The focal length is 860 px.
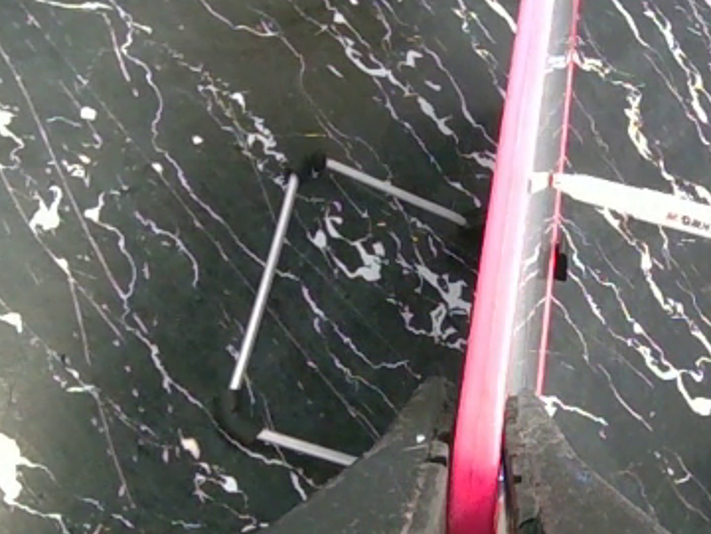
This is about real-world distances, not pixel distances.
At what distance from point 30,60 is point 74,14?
0.112ft

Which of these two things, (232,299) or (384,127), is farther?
(384,127)

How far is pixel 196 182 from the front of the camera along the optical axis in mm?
408

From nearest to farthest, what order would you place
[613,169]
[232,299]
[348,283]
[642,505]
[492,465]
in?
[492,465] → [232,299] → [348,283] → [642,505] → [613,169]

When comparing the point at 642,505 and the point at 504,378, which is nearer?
the point at 504,378

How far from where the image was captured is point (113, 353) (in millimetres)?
357

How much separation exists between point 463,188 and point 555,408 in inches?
5.41

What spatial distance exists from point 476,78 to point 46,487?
35.2 cm

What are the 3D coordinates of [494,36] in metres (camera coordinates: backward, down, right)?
(-0.573, -0.155, 0.095)

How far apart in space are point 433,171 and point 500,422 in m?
0.39

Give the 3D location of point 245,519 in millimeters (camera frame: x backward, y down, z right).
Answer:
(-355, 103, -43)

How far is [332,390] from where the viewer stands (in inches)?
15.75

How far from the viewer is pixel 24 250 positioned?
1.169 feet

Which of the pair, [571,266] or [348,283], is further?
[571,266]

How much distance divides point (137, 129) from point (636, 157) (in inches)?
14.35

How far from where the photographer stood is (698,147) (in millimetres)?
659

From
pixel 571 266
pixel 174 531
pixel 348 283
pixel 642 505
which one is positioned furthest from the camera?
pixel 571 266

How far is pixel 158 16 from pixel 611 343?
0.31 metres

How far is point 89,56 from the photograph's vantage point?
40.8cm

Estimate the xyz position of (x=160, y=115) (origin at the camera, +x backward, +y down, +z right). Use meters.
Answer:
(-0.413, -0.069, -0.087)

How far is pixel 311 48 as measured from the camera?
0.48m

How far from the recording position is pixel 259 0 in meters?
0.47

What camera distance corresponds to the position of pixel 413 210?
471 millimetres
